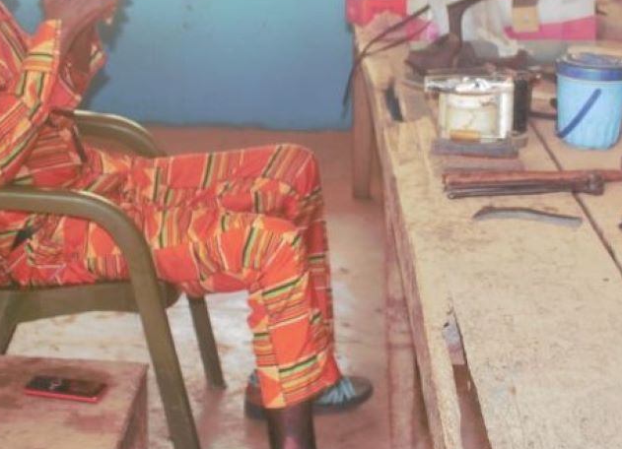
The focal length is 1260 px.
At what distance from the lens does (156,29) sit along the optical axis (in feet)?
16.1

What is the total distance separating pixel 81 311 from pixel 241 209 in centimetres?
40

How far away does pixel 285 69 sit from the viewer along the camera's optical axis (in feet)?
16.3

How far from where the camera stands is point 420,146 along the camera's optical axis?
6.81 feet

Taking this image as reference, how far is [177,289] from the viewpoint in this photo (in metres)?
2.28

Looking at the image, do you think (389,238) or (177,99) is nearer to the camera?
(389,238)

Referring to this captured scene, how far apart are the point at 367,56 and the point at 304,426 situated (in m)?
1.00

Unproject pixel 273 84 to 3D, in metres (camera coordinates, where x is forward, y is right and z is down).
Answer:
(4.97, -0.15, -0.56)

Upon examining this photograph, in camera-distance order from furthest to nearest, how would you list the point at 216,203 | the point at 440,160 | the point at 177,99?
the point at 177,99, the point at 216,203, the point at 440,160

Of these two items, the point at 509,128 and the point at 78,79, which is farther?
the point at 78,79

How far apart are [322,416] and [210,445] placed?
0.88ft

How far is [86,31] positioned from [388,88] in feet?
2.01

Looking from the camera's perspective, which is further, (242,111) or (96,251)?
(242,111)

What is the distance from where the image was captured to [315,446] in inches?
89.6

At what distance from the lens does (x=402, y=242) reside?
5.75 ft

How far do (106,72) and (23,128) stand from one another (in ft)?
9.74

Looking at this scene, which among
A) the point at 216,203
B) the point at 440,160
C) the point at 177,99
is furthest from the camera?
the point at 177,99

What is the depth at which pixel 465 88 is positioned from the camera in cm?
201

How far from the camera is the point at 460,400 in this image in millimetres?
1380

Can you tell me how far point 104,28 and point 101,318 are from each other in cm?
201

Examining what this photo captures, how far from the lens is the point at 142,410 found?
83.1 inches

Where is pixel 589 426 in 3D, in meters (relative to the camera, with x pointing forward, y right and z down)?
(1.14, 0.25, 0.18)

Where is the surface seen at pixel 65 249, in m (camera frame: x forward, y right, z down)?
(2.22, -0.43, 0.04)
